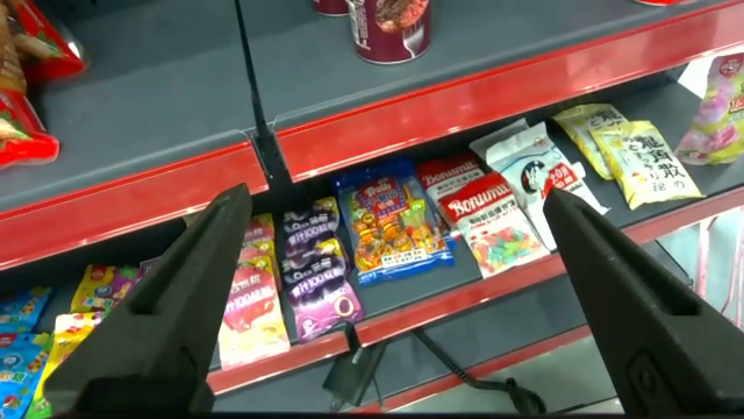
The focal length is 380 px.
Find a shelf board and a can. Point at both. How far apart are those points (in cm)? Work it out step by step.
Shelf board: pixel (520, 54), depth ≈ 29.4 cm
Can: pixel (391, 22), depth ≈ 28.3 cm
Offset in the image plane ≈ 10.3 cm
Depth offset = 29.4 - 28.3 = 1.1 cm
Total distance = √(offset in the image plane² + depth offset²) = √(10.3² + 1.1²) = 10.4 cm
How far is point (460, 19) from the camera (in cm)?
33.3
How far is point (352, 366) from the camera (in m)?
0.918
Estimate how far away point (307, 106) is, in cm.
28.2
